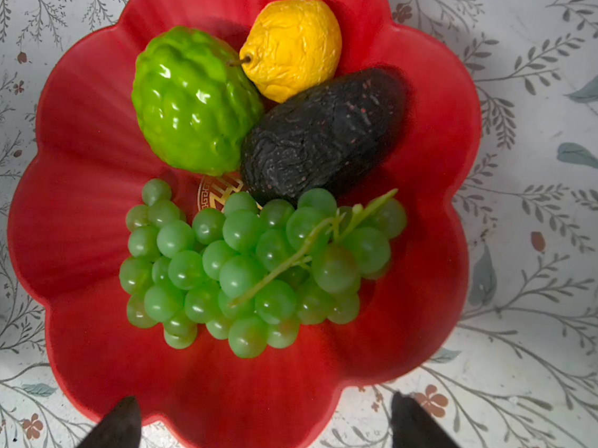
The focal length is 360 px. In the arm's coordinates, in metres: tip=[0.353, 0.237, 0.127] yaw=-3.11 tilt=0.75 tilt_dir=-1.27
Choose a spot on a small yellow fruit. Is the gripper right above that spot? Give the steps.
Small yellow fruit: at (292, 47)
Going straight down, the gripper lands at: (305, 368)
Gap right in the picture ≈ 0.003 m
Gap up in the picture ≈ 0.143 m
Picture right, in the arm's axes = (cos(yaw), sin(yaw)) = (cos(-3.11), sin(-3.11)) = (-1.000, -0.032)
Picture up, in the arm's axes = (-sin(yaw), cos(yaw)) = (0.032, -1.000)
Move = gap right × picture right + gap up × picture up = 0.003 × (-1.000, -0.032) + 0.143 × (0.032, -1.000) = (0.002, -0.143) m
Target = tip + move = (0.353, 0.237) + (0.002, -0.143) = (0.355, 0.094) m
Distance to move = √(0.002² + (-0.143)²) = 0.143 m
Lined up (within 0.02 m)? 0.143 ≥ 0.02, so no
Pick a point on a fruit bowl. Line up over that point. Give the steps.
Fruit bowl: at (246, 410)
Going straight down, the gripper lands at: (305, 368)
Gap right in the picture ≈ -0.030 m
Gap up in the picture ≈ -0.018 m
Picture right, in the arm's axes = (cos(yaw), sin(yaw)) = (cos(-3.11), sin(-3.11)) = (-1.000, -0.032)
Picture up, in the arm's axes = (-sin(yaw), cos(yaw)) = (0.032, -1.000)
Move = gap right × picture right + gap up × picture up = -0.030 × (-1.000, -0.032) + (-0.018) × (0.032, -1.000) = (0.029, 0.019) m
Target = tip + move = (0.353, 0.237) + (0.029, 0.019) = (0.382, 0.256) m
Distance to move = √(0.029² + 0.019²) = 0.035 m
Lined up to begin with (within 0.02 m)? 0.035 ≥ 0.02, so no
